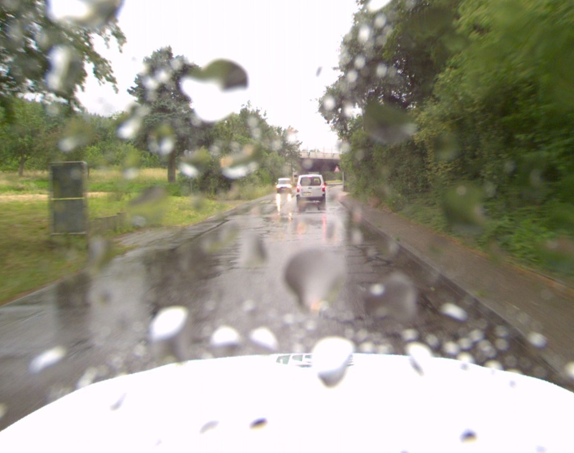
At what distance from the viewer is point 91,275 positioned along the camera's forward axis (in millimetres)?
11203

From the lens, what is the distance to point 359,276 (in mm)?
7489

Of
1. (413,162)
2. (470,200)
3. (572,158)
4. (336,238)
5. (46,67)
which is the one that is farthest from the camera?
(413,162)

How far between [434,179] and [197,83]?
108 ft

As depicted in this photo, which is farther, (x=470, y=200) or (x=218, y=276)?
(x=470, y=200)

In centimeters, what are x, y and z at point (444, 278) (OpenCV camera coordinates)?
(227, 72, 672)

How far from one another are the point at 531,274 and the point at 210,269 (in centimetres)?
513

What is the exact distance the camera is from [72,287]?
11109 mm

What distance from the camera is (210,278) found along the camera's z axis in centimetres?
766

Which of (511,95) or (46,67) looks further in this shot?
(46,67)

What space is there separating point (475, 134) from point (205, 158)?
29.7 metres

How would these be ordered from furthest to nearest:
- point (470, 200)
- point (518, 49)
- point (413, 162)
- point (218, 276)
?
1. point (413, 162)
2. point (470, 200)
3. point (218, 276)
4. point (518, 49)

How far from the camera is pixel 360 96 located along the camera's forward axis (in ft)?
69.7

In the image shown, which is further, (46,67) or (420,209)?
(420,209)

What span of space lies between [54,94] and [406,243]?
8.28m

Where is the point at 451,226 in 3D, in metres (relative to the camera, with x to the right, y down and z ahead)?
(3.79, -0.01, 10.68)

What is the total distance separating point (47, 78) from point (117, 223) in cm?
636

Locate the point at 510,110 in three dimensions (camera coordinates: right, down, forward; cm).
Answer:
(413, -211, 830)

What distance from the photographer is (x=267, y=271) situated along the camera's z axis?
8003mm

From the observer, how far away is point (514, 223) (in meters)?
8.81

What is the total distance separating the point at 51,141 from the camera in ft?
135

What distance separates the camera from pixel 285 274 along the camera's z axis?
7.65 m

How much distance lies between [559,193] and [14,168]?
5287cm
